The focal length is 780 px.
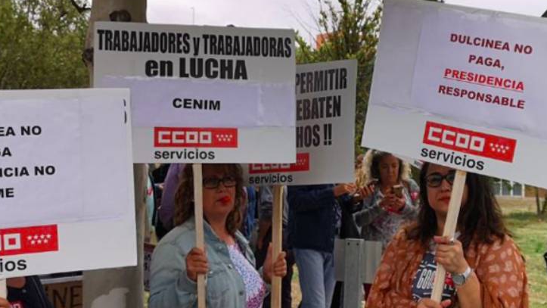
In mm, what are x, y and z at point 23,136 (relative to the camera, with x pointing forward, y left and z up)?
(2366, 766, 53)

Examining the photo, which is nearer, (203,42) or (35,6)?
(203,42)

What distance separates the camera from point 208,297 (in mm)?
3151

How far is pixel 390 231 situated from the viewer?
618cm

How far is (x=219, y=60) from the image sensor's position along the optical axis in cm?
322

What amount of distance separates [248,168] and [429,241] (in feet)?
3.45

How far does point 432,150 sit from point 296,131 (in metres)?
1.15

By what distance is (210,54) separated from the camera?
3.21 m

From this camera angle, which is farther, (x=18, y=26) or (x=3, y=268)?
(x=18, y=26)

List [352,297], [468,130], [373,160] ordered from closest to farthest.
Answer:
[468,130]
[352,297]
[373,160]

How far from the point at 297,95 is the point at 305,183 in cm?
47

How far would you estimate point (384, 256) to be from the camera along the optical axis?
329cm

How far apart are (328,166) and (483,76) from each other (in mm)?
1130

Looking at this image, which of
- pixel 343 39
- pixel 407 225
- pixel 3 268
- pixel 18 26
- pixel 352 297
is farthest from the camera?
pixel 18 26

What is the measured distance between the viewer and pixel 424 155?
2.85m

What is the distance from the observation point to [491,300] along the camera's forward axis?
2856 mm

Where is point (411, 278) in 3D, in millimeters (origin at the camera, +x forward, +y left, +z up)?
(3119, -549, -495)

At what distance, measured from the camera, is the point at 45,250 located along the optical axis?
240 cm

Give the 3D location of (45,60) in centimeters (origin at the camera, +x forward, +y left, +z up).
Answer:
(2734, 810, 333)

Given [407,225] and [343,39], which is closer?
[407,225]

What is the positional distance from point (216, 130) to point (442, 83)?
0.93 meters

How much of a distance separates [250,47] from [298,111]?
2.43 feet

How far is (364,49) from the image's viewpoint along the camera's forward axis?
41.7 ft
